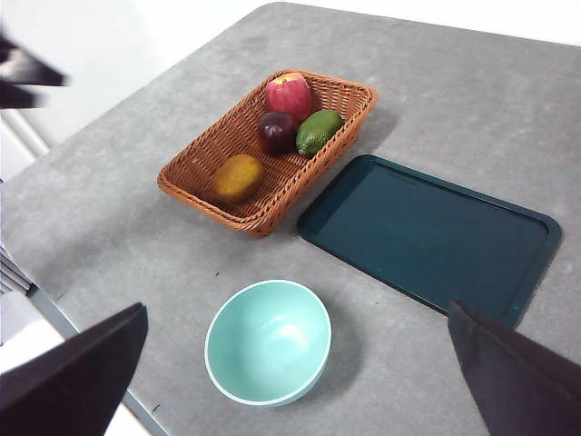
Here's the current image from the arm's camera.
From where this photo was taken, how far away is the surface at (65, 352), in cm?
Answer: Close to 9.1 cm.
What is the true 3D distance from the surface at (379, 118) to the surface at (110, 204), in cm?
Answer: Close to 43.7 cm.
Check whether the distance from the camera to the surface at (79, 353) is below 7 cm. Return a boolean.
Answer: false
